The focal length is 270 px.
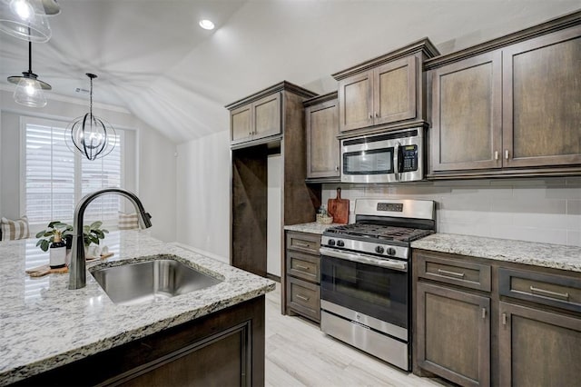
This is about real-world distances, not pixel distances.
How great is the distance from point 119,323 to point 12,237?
15.6ft

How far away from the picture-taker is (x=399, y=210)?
267cm

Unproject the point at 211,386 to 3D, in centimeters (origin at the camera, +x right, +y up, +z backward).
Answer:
(-27, -66, -94)

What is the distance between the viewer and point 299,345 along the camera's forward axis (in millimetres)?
2406

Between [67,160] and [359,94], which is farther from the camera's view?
[67,160]

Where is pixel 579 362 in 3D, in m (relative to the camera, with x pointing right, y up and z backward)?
(1.54, -0.90, -1.45)

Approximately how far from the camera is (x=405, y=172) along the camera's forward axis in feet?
7.48

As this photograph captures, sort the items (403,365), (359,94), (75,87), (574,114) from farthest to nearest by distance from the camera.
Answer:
(75,87) → (359,94) → (403,365) → (574,114)

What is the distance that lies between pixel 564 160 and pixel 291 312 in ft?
8.44

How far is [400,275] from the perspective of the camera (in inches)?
79.8

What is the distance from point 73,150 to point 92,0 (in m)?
3.50

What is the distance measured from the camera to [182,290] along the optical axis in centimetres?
148

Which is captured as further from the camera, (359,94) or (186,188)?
(186,188)

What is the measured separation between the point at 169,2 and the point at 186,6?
0.15m

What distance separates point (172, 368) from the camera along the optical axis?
85cm

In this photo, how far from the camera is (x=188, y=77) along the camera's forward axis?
12.8 ft

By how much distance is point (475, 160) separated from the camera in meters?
2.02

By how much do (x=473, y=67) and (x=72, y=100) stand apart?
248 inches

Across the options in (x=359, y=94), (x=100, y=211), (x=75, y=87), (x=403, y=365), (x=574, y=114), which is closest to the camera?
(x=574, y=114)

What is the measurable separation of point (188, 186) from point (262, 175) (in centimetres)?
281

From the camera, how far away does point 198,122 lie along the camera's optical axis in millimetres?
5066

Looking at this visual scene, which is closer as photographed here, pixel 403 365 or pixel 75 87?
pixel 403 365

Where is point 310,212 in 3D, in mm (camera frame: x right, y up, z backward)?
(232, -221, -3234)
